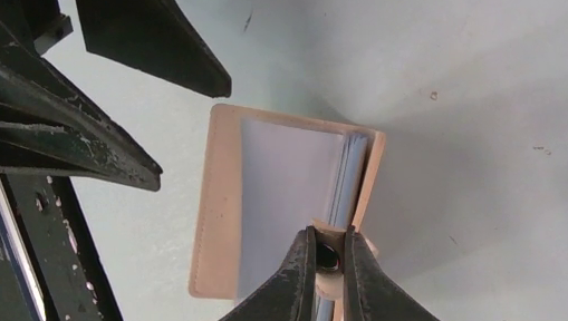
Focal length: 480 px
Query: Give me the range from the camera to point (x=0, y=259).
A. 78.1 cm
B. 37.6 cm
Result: B
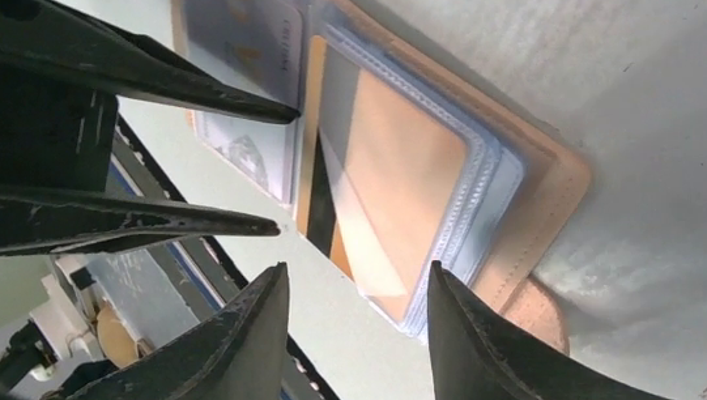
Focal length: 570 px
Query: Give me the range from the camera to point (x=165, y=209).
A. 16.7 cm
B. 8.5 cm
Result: A
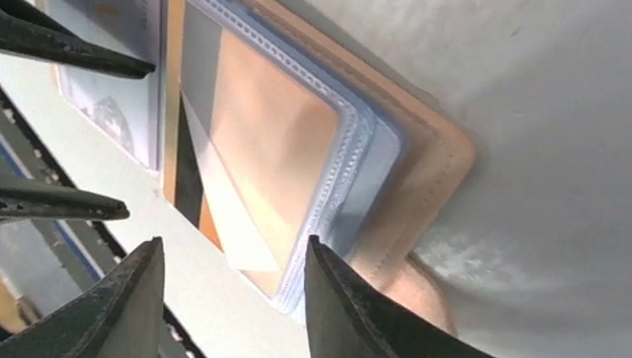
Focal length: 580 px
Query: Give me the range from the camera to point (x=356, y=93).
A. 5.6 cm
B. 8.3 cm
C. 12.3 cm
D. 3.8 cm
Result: C
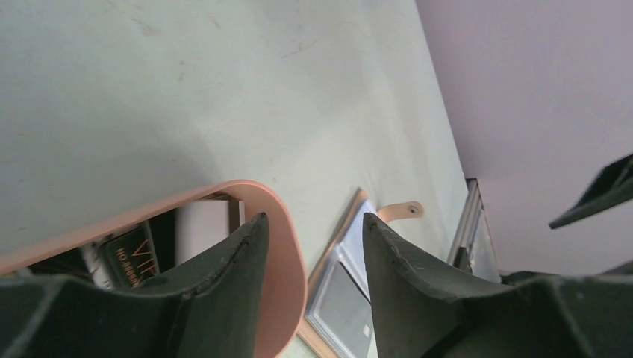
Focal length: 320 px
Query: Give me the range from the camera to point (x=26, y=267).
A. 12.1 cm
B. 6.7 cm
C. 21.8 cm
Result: A
